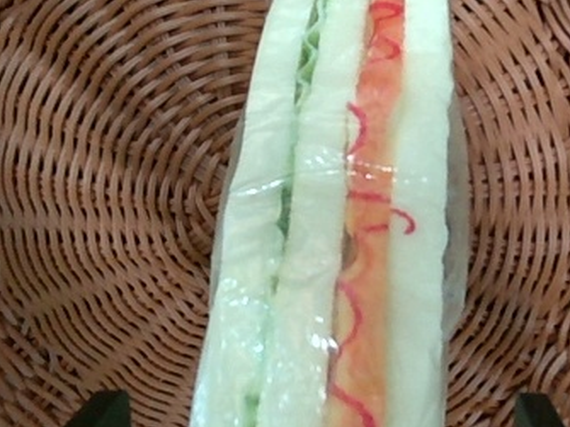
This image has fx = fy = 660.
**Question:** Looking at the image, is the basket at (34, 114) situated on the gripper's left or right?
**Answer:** left

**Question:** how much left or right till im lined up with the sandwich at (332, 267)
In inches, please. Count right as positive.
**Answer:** 0.1

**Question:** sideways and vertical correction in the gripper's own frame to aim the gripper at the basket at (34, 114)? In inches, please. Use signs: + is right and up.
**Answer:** -4.2, 2.6

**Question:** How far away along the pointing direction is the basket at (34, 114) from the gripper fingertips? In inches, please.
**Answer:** 3.1

